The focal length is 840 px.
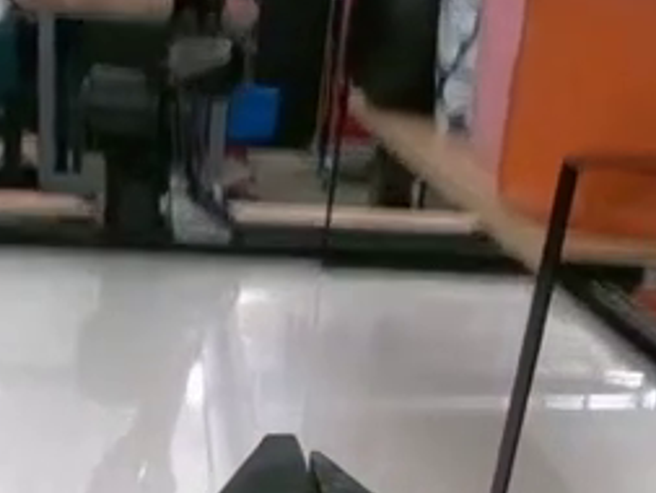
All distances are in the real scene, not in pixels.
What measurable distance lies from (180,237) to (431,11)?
28.7 centimetres

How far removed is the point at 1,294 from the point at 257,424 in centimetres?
25.0

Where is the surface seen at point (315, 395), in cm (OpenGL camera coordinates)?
(-0.9, -9.0, -50.4)

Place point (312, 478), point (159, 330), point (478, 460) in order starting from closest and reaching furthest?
point (312, 478) < point (478, 460) < point (159, 330)

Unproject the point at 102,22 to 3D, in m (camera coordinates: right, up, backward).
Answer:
(-0.754, 0.742, -2.777)

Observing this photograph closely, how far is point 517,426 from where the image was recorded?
1.094 ft

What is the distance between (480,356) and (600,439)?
11.4cm

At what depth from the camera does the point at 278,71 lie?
4.47 m

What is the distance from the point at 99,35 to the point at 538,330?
2.83 metres

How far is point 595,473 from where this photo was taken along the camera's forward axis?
0.46 m

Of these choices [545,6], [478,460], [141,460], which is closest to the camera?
[545,6]

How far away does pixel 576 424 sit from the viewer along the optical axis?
511mm

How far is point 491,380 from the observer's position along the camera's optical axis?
0.56 meters

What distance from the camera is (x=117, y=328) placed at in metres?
0.56

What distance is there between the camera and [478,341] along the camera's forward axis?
618 millimetres

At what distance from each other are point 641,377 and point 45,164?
2.52 m

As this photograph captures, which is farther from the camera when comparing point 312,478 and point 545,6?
point 545,6

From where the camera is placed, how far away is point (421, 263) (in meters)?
0.76

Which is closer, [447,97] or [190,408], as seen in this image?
[190,408]

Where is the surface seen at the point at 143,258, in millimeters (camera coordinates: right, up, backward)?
(-159, -10, -706)

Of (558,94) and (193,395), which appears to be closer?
(558,94)

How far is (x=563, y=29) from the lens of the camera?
1.096 feet

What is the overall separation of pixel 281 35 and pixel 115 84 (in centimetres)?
382.0
